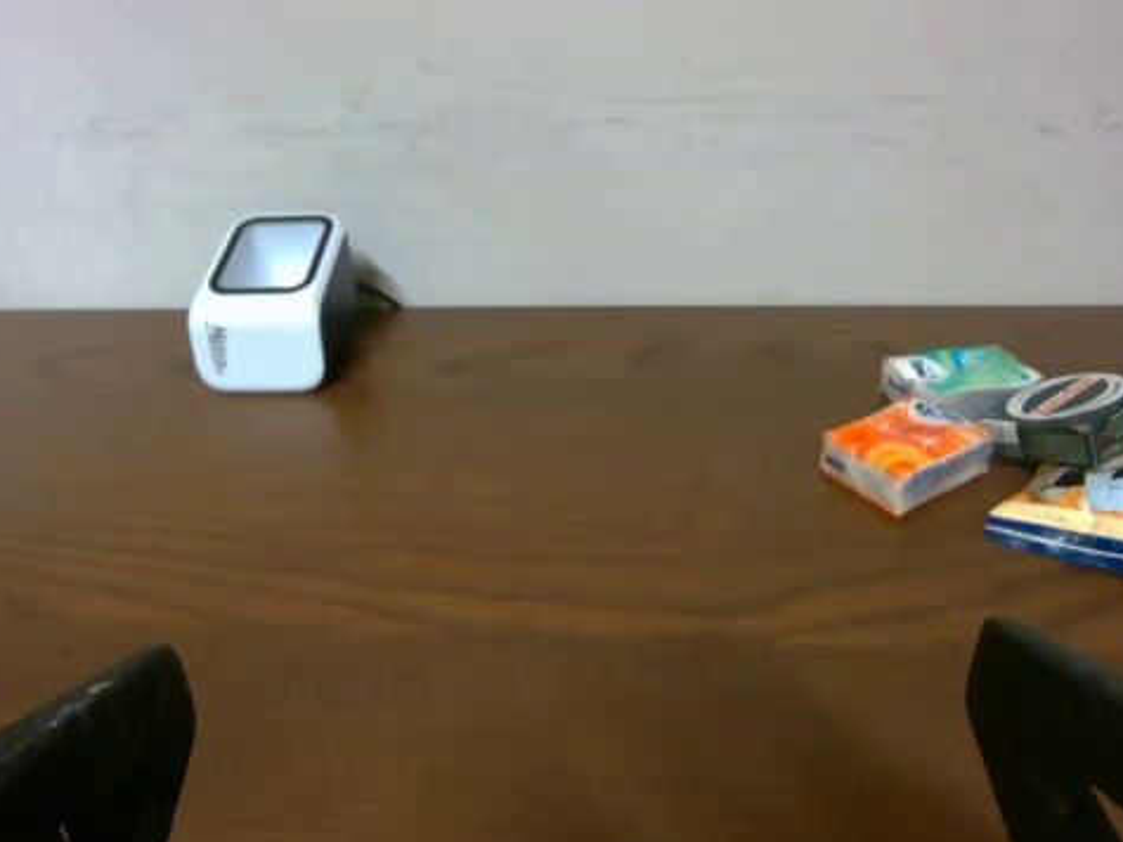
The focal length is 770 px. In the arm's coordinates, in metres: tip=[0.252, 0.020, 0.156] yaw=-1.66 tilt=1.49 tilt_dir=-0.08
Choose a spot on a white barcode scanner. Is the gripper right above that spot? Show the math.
White barcode scanner: pixel (275, 299)
Going straight down, the gripper lands: below the image
Offset right in the image ≈ -0.188 m
Offset up in the image ≈ 0.395 m
Image right, in the arm's axes = (cos(yaw), sin(yaw)) = (cos(-1.66), sin(-1.66)) = (-0.089, -0.996)
Image up, in the arm's axes = (-sin(yaw), cos(yaw)) = (0.996, -0.089)
Move = offset right * image right + offset up * image up = -0.188 * (-0.089, -0.996) + 0.395 * (0.996, -0.089) = (0.410, 0.152) m
Goal = tip + move = (0.252, 0.020) + (0.410, 0.152) = (0.662, 0.172) m
Length of the move = sqrt(0.410^2 + 0.152^2) = 0.437 m
Lined up (within 0.02 m)? 0.437 >= 0.02, so no
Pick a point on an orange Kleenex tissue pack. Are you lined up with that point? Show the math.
Orange Kleenex tissue pack: pixel (911, 450)
Going straight down, the gripper lands: below the image
Offset right in the image ≈ 0.167 m
Offset up in the image ≈ 0.260 m
Image right, in the arm's axes = (cos(yaw), sin(yaw)) = (cos(-1.66), sin(-1.66)) = (-0.089, -0.996)
Image up, in the arm's axes = (-sin(yaw), cos(yaw)) = (0.996, -0.089)
Move = offset right * image right + offset up * image up = 0.167 * (-0.089, -0.996) + 0.260 * (0.996, -0.089) = (0.244, -0.189) m
Goal = tip + move = (0.252, 0.020) + (0.244, -0.189) = (0.496, -0.169) m
Length of the move = sqrt(0.244^2 + (-0.189)^2) = 0.309 m
Lined up (within 0.02 m)? 0.309 >= 0.02, so no
